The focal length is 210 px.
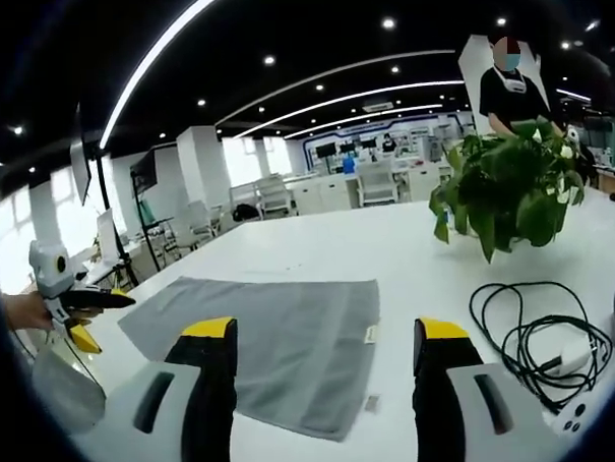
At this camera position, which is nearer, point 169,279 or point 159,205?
point 169,279

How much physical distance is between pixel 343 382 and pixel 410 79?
558.0 cm

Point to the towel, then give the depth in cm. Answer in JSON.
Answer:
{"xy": [263, 329], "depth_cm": 37.7}

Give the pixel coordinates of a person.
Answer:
(509, 84)

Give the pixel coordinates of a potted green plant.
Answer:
(506, 186)

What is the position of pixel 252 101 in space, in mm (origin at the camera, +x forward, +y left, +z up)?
(4002, 1237, 2818)

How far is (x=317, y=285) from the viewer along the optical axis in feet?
1.605

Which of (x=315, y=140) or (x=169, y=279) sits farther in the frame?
(x=315, y=140)

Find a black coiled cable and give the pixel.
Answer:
(528, 329)

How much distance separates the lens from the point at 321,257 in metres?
0.625

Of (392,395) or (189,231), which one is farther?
(189,231)

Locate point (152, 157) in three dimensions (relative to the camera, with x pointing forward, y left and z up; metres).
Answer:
(1.566, 1.472, 0.679)

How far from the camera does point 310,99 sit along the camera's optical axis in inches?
186.51

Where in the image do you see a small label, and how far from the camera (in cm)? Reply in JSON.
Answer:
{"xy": [370, 335], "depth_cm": 30.3}

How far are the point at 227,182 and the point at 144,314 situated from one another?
4.861 meters

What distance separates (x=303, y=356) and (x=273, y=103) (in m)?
5.499

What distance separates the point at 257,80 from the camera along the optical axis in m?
3.301

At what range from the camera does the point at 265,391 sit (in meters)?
0.238

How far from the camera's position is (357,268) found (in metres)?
0.517

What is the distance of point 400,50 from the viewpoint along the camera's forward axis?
2.528 m

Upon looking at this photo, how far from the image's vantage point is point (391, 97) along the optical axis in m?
4.937

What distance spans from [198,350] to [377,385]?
24.6 centimetres
